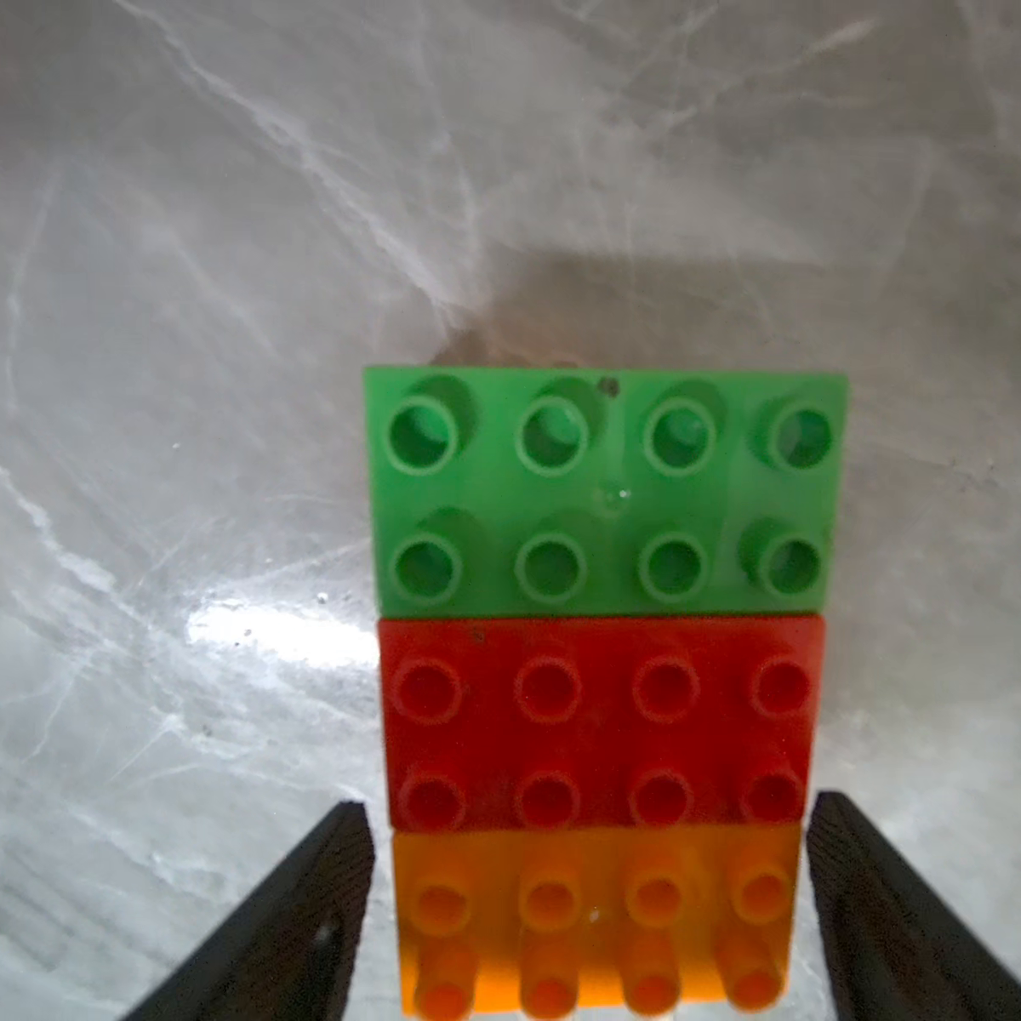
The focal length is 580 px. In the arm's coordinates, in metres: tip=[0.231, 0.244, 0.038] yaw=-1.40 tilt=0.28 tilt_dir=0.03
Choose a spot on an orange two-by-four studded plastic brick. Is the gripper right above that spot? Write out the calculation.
Orange two-by-four studded plastic brick: pixel (595, 921)
Spot straight below the gripper: (577, 835)
Gap right in the image ≈ 0.002 m
Gap up in the image ≈ -0.006 m
Image right, in the arm's axes = (cos(yaw), sin(yaw)) = (cos(-1.40), sin(-1.40)) = (0.170, -0.985)
Image up, in the arm's axes = (-sin(yaw), cos(yaw)) = (0.985, 0.170)
Move = gap right × image right + gap up × image up = 0.002 × (0.170, -0.985) + (-0.006) × (0.985, 0.170) = (-0.006, -0.003) m
Target = tip + move = (0.231, 0.244) + (-0.006, -0.003) = (0.225, 0.241) m
Length of the move = √((-0.006)² + (-0.003)²) = 0.007 m
Lined up (within 0.02 m)? 0.007 < 0.02, so yes
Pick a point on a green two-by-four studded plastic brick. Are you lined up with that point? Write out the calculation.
Green two-by-four studded plastic brick: pixel (607, 491)
Spot straight below the gripper: (577, 835)
Gap right in the image ≈ 0.002 m
Gap up in the image ≈ 0.055 m
Image right, in the arm's axes = (cos(yaw), sin(yaw)) = (cos(-1.40), sin(-1.40)) = (0.170, -0.985)
Image up, in the arm's axes = (-sin(yaw), cos(yaw)) = (0.985, 0.170)
Move = gap right × image right + gap up × image up = 0.002 × (0.170, -0.985) + 0.055 × (0.985, 0.170) = (0.055, 0.007) m
Target = tip + move = (0.231, 0.244) + (0.055, 0.007) = (0.286, 0.251) m
Length of the move = √(0.055² + 0.007²) = 0.055 m
Lined up (within 0.02 m)? 0.055 ≥ 0.02, so no
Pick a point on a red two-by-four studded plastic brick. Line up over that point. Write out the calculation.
Red two-by-four studded plastic brick: pixel (599, 725)
Spot straight below the gripper: (577, 835)
Gap right in the image ≈ 0.002 m
Gap up in the image ≈ 0.024 m
Image right, in the arm's axes = (cos(yaw), sin(yaw)) = (cos(-1.40), sin(-1.40)) = (0.170, -0.985)
Image up, in the arm's axes = (-sin(yaw), cos(yaw)) = (0.985, 0.170)
Move = gap right × image right + gap up × image up = 0.002 × (0.170, -0.985) + 0.024 × (0.985, 0.170) = (0.024, 0.002) m
Target = tip + move = (0.231, 0.244) + (0.024, 0.002) = (0.255, 0.246) m
Length of the move = √(0.024² + 0.002²) = 0.024 m
Already lined up (within 0.02 m)? 0.024 ≥ 0.02, so no
